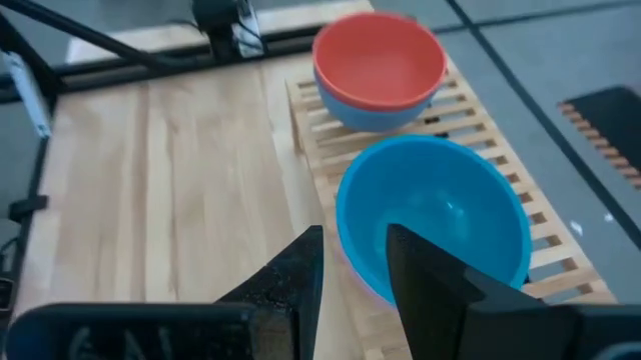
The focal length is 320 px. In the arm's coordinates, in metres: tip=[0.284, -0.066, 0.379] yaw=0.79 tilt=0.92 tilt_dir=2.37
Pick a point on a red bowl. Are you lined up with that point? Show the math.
Red bowl: pixel (379, 54)
Where the gripper would land if lowered straight down: (334, 345)
Gap right in the picture ≈ 0.059 m
Gap up in the picture ≈ 0.318 m
Picture right, in the arm's axes = (cos(yaw), sin(yaw)) = (cos(0.79), sin(0.79)) = (0.704, 0.710)
Picture up, in the arm's axes = (-sin(yaw), cos(yaw)) = (-0.710, 0.704)
Move = gap right · picture right + gap up · picture up = 0.059 · (0.704, 0.710) + 0.318 · (-0.710, 0.704) = (-0.184, 0.266) m
Target = tip + move = (0.284, -0.066) + (-0.184, 0.266) = (0.100, 0.200) m
Distance to move = √((-0.184)² + 0.266²) = 0.323 m
Lined up (within 0.02 m)? 0.323 ≥ 0.02, so no
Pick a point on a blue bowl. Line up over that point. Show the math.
Blue bowl: pixel (419, 184)
Where the gripper would land if lowered straight down: (334, 345)
Gap right in the picture ≈ 0.078 m
Gap up in the picture ≈ 0.115 m
Picture right, in the arm's axes = (cos(yaw), sin(yaw)) = (cos(0.79), sin(0.79)) = (0.704, 0.710)
Picture up, in the arm's axes = (-sin(yaw), cos(yaw)) = (-0.710, 0.704)
Move = gap right · picture right + gap up · picture up = 0.078 · (0.704, 0.710) + 0.115 · (-0.710, 0.704) = (-0.027, 0.136) m
Target = tip + move = (0.284, -0.066) + (-0.027, 0.136) = (0.257, 0.070) m
Distance to move = √((-0.027)² + 0.136²) = 0.139 m
Lined up already (within 0.02 m)? 0.139 ≥ 0.02, so no
